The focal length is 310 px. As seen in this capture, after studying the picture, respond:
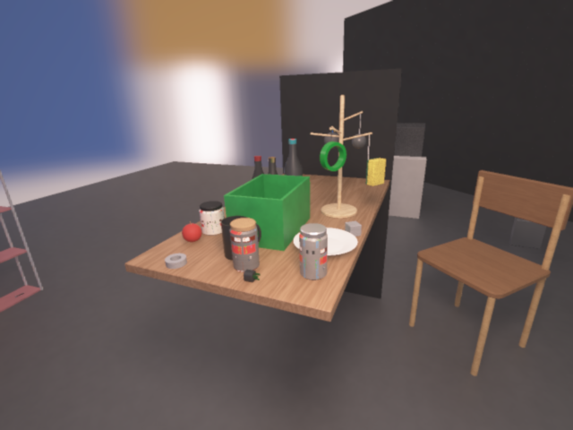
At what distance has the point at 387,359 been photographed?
1.579 m

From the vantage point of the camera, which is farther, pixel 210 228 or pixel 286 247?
pixel 210 228

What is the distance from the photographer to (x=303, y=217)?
1.165 meters

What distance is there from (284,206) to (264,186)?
0.335 metres

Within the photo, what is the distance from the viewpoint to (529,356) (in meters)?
1.568

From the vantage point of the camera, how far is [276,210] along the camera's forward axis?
95.8 centimetres

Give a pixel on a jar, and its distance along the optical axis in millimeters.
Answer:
(244,245), 849 millimeters

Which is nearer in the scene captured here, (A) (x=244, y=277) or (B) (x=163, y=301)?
(A) (x=244, y=277)

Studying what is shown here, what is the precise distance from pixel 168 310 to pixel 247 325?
1.788ft

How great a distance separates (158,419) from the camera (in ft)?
4.328

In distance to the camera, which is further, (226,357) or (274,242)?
(226,357)

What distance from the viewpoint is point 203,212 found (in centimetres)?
110.1

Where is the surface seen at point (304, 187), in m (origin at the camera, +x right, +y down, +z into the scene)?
(0.067, -0.100, 1.151)

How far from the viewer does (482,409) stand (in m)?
1.317

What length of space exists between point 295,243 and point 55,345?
5.338ft

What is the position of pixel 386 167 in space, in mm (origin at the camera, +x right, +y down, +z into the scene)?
(556, -262, 1752)

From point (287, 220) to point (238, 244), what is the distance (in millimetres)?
214

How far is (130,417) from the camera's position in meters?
1.334
